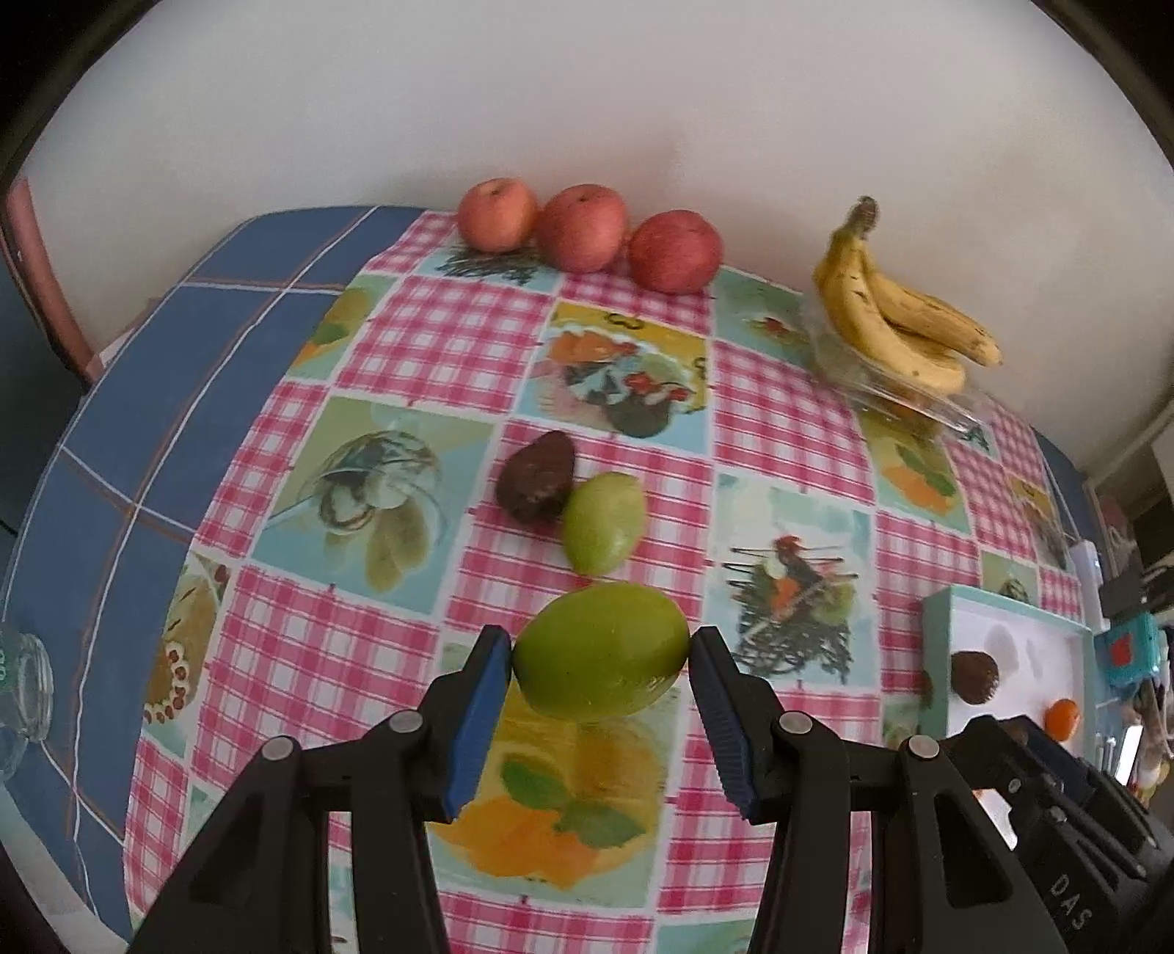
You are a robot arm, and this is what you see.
- Would a 1.8 inches slot accommodate the dark brown fruit at [536, 481] widthwise?
- Yes
- need width of the large green fruit at [605, 650]
Roughly is fine.
- 2 inches
- Which sits further from the lens, the large green fruit at [605, 650] or the dark brown fruit at [536, 481]?
- The dark brown fruit
